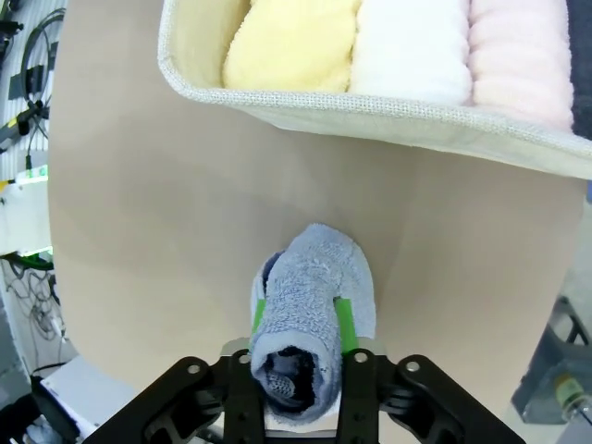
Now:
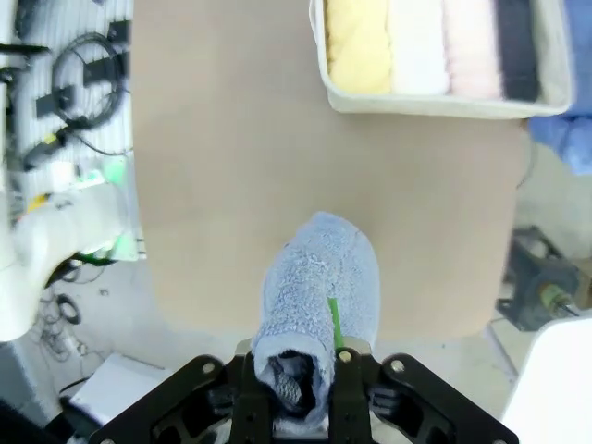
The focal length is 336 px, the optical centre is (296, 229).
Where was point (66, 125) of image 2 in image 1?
[27, 108]
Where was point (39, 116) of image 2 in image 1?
[10, 95]
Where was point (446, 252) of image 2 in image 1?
hidden
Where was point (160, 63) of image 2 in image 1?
[81, 46]
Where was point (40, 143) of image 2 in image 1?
[4, 126]
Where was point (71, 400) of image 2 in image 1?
[42, 382]
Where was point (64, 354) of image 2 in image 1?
[50, 333]
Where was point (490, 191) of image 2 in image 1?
[520, 295]
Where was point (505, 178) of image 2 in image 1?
[549, 278]
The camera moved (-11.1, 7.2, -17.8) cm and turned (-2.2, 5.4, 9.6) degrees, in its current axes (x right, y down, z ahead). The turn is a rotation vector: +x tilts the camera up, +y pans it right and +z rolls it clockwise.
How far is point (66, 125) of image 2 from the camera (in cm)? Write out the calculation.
Match in image 1: (27, 108)
Lens distortion: too large to triangulate
Estimated depth ≈ 62.0 cm
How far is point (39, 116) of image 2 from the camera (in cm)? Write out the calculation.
Match in image 1: (10, 95)
Lens distortion: too large to triangulate
Estimated depth ≈ 62.7 cm
